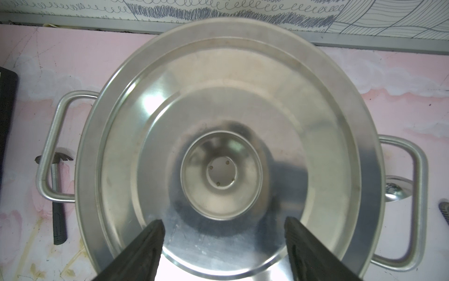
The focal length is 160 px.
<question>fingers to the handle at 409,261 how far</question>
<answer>14.8 cm</answer>
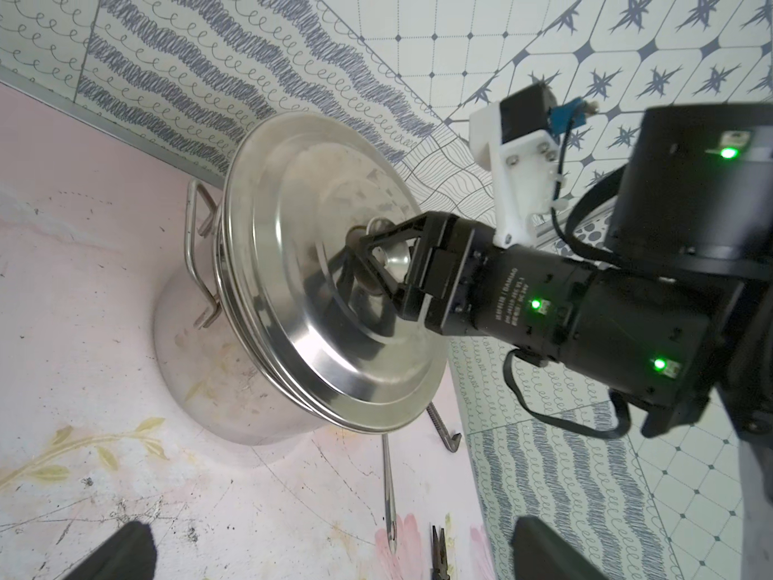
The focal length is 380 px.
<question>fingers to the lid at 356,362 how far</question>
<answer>20.2 cm</answer>
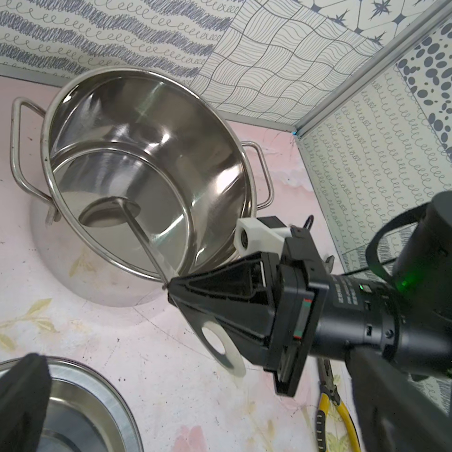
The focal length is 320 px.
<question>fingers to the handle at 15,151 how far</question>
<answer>24.9 cm</answer>
